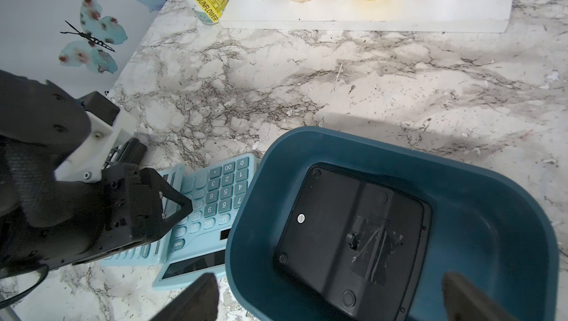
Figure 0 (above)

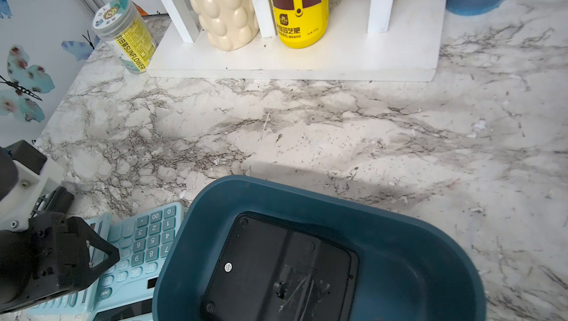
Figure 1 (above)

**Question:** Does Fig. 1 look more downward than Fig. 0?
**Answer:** no

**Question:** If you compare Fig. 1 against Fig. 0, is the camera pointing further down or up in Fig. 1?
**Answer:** up

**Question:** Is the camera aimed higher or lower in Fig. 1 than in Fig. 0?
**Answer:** higher

